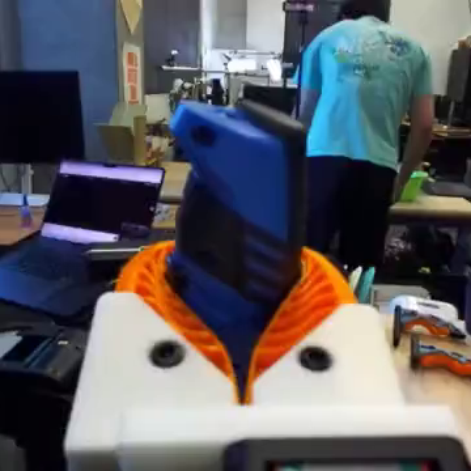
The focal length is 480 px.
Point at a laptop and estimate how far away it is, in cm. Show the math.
Pixel: (104, 195)
Opposite edges: (15, 304), (136, 166)
Size in pixels = √((136 - 15)² + (304 - 166)²) = 184 px
Actual size ≈ 37.9 cm
Distance from the camera = focal length × actual size / size in pixels = 480 × 37.9 / 184 = 98.9 cm
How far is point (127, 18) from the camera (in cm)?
329.9
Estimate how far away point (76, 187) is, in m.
1.105
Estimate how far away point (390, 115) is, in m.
1.677
